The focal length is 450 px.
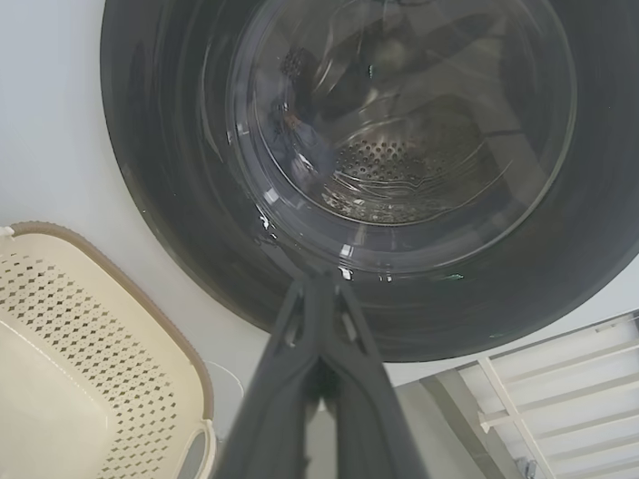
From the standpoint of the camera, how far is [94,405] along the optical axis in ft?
1.762

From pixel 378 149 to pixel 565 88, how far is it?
17.0 cm

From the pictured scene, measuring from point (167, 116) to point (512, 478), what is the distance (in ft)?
6.084

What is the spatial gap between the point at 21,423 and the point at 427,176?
1.624ft

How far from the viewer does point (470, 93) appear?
1.287 ft

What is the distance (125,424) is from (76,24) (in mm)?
432

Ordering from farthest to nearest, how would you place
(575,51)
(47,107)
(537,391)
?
(537,391) → (47,107) → (575,51)

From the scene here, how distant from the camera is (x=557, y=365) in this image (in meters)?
1.536

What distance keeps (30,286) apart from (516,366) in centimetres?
152.7

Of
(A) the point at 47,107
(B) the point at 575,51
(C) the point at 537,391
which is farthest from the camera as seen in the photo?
(C) the point at 537,391

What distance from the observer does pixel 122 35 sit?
14.06 inches

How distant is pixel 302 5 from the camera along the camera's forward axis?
369 millimetres

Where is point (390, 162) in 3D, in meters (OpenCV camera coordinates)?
(0.072, -0.077, 0.441)

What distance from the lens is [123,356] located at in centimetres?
53.5

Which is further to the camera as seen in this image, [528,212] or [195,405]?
[195,405]

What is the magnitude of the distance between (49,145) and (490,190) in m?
0.446

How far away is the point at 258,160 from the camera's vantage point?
45.0 cm

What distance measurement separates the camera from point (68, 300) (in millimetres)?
509

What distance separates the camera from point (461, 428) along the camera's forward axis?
1.624 m

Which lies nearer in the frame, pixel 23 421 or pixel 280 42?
pixel 280 42

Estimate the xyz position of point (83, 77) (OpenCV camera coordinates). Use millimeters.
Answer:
(-218, -150, 411)

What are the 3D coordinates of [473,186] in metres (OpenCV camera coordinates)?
(0.152, -0.052, 0.430)

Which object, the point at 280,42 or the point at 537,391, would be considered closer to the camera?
the point at 280,42
